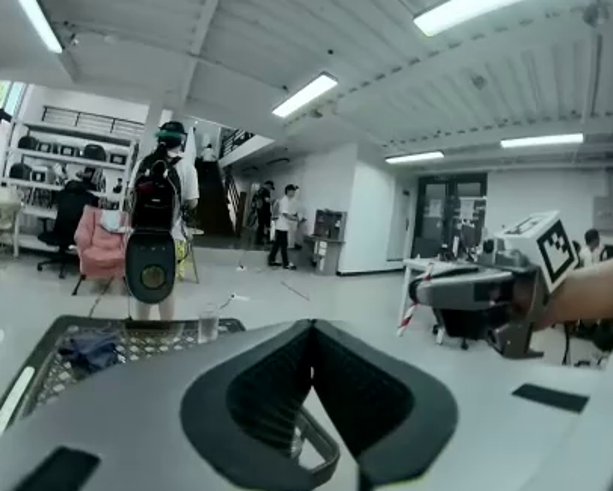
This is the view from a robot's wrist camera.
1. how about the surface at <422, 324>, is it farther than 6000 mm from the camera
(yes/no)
no
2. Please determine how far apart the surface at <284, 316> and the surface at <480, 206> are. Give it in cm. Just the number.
490.7
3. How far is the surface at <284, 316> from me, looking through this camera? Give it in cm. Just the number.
247.3
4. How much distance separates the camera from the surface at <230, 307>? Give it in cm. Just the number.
246.6
